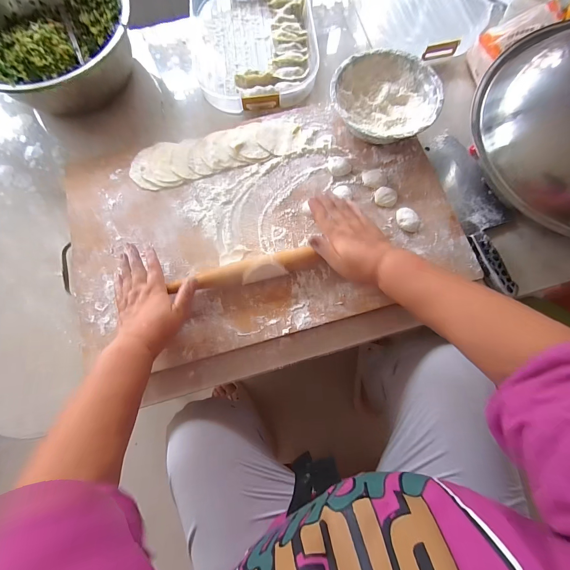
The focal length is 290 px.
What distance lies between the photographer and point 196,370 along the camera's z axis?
39.8cm

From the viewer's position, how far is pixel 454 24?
1.777 feet

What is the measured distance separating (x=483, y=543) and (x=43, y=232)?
61.6cm

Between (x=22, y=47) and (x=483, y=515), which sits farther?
(x=22, y=47)

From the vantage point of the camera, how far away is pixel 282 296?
40.2cm

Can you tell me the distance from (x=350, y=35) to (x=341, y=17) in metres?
0.065

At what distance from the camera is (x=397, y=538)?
18.8 centimetres

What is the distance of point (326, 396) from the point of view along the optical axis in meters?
0.811

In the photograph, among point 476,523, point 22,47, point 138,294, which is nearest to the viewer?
point 476,523

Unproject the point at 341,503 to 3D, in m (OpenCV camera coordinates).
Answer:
(0.043, 0.169, 0.221)

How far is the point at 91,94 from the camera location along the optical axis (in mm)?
467

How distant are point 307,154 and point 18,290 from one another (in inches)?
19.08

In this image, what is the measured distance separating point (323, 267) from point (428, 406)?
9.63 inches

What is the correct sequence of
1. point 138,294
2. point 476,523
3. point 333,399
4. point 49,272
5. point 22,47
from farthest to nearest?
point 333,399
point 22,47
point 49,272
point 138,294
point 476,523

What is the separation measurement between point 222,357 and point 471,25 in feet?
2.444

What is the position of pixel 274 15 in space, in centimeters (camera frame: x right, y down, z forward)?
(-2.0, -51.5, 54.5)

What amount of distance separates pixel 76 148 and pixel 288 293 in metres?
0.451

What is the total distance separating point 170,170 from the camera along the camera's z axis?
447 mm

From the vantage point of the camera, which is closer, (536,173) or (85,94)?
(536,173)

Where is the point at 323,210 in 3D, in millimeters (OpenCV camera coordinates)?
(53, -102, 394)

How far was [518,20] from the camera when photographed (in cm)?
44.6

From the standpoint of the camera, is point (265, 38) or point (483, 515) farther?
point (265, 38)

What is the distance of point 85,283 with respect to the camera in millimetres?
406
